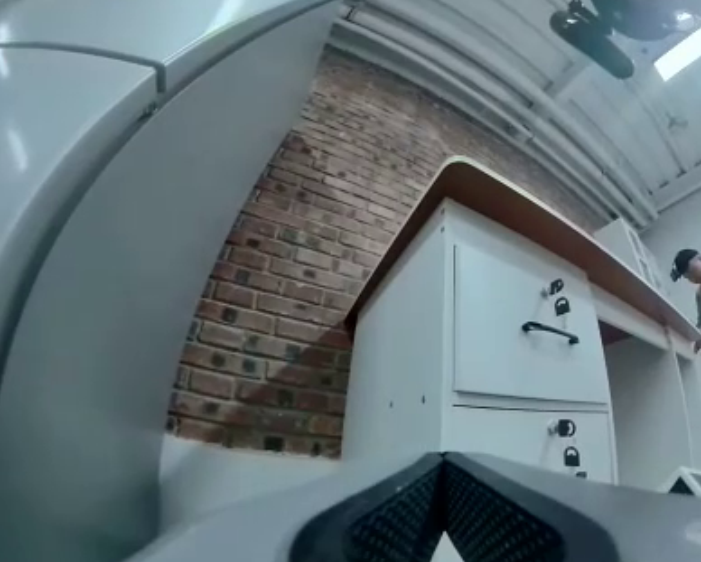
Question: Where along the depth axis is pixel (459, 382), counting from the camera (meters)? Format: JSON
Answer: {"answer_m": 0.233}

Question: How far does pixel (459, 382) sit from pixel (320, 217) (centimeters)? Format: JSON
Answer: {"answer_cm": 81.1}

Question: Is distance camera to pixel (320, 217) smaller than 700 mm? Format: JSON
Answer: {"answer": false}

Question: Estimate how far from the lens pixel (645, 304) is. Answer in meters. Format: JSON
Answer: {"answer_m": 0.425}

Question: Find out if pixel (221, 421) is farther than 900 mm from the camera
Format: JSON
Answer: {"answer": false}

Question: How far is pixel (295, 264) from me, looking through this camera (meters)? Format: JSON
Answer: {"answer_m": 0.851}

